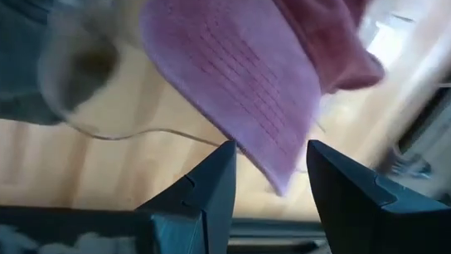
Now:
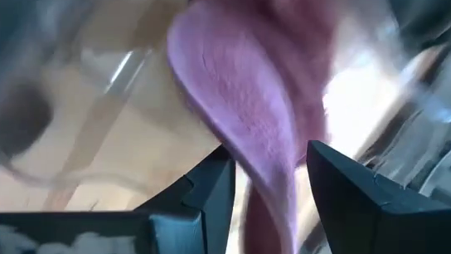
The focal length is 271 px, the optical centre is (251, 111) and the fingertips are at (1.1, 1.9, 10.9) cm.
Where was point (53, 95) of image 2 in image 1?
[114, 49]
